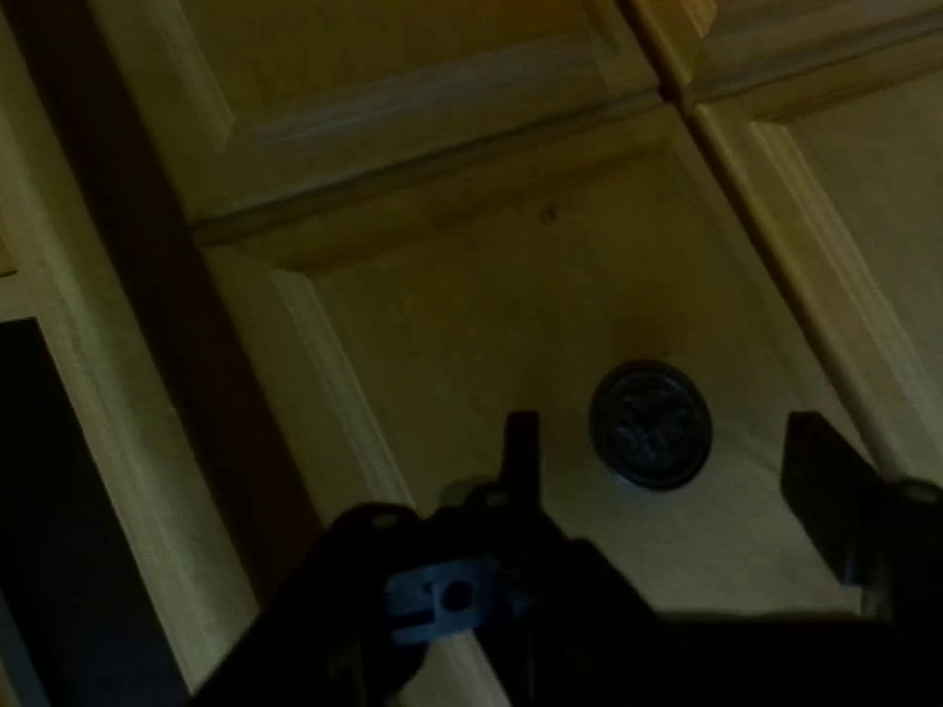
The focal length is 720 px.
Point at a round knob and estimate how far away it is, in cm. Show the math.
Pixel: (650, 424)
Edge pixels: (651, 360), (651, 490)
Apparent size = 490 - 360 = 130 px
True size ≈ 3.0 cm
Distance = focal length * true size / apparent size = 720 * 3.0 / 130 = 16.6 cm
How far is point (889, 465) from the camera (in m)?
0.210
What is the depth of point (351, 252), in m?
0.171
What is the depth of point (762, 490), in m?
0.193
